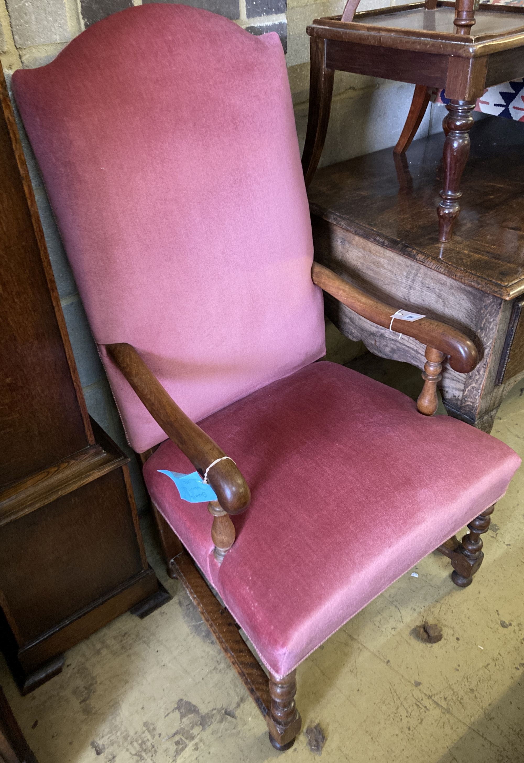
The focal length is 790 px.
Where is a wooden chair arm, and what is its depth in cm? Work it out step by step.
Position in the image: (183, 430)
Endpoints: (113, 345), (245, 508)
Size in the image = √((245 - 113)² + (508 - 345)²) = 210 px
Real size ≈ 28.7 cm
Depth = focal length · real size / size in the image = 790 · 28.7 / 210 = 108.0 cm
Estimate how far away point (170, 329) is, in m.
1.232
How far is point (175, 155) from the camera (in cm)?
116.3
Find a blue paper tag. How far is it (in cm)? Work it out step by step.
Position in the image: (191, 487)
Endpoints: (158, 469), (216, 500)
Size in the image = √((216 - 158)² + (500 - 469)²) = 66 px
Real size ≈ 8.8 cm
Depth = focal length · real size / size in the image = 790 · 8.8 / 66 = 105.3 cm
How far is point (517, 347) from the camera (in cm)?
127.5
